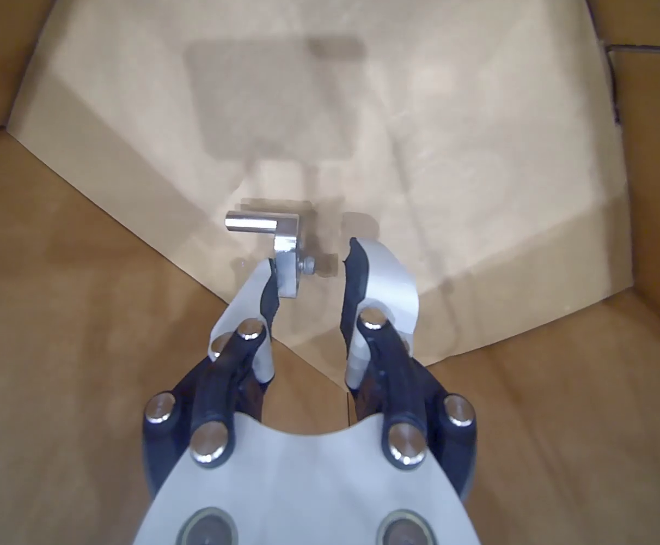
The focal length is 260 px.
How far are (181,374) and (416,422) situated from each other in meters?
0.115

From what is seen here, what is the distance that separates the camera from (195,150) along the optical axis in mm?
107

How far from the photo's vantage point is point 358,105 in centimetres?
9.6

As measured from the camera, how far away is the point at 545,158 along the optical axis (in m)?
0.108

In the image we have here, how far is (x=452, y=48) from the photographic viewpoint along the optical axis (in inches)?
3.30

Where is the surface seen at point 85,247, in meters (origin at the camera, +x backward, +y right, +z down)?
(-0.113, -0.116, -0.012)

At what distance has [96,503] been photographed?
79 millimetres

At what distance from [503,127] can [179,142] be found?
13.5 centimetres

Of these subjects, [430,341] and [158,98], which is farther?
[430,341]

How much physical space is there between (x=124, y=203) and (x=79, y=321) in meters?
0.060

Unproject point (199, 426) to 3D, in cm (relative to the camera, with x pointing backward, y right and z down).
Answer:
(-6.0, -3.1, 3.7)

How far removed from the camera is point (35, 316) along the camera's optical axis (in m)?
0.087

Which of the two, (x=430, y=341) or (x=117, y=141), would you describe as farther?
(x=430, y=341)

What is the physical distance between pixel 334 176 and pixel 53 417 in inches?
5.52

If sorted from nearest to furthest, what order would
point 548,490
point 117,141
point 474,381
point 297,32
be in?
point 297,32 < point 117,141 < point 548,490 < point 474,381

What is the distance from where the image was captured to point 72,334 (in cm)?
9.6

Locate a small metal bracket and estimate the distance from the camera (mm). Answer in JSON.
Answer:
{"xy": [286, 252], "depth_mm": 115}

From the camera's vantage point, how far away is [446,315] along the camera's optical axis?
173 millimetres
